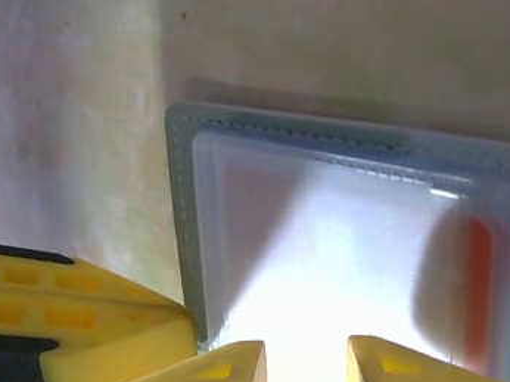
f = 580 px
Input: How far are you from the red-orange card located at x=479, y=286? Measure from the fingertips.
A: 6.4 centimeters
B: 0.7 centimeters
C: 1.5 centimeters
D: 3.1 centimeters
Output: D
Input: Along the gripper's pointing direction, would the card holder located at x=264, y=130 lie beyond a 6 centimeters advance?
A: Yes
B: No
Output: B
Input: What two moves in the plane normal to the approach direction would put the TCP in line with the card holder located at x=264, y=130?
A: left 0.8 centimeters and up 2.4 centimeters
B: left 0.8 centimeters and down 2.4 centimeters
Output: A
